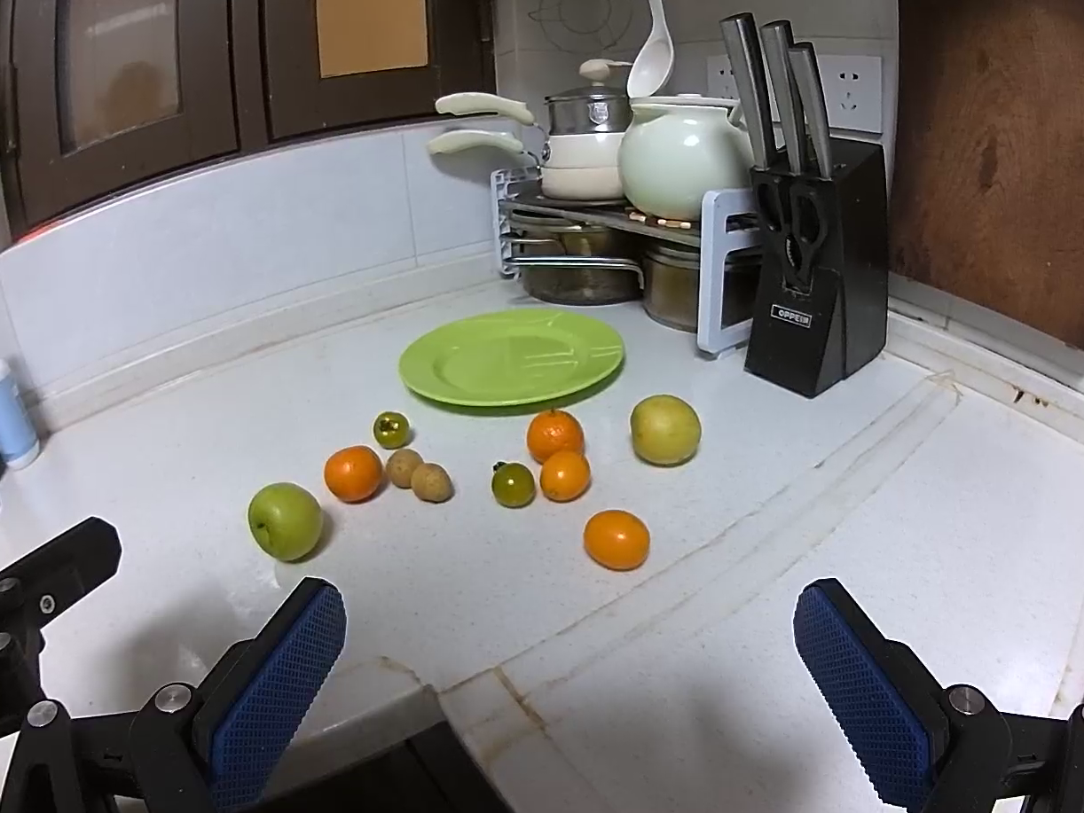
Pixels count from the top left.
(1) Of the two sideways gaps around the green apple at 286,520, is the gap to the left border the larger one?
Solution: no
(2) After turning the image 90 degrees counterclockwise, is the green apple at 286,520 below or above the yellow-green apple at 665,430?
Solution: below
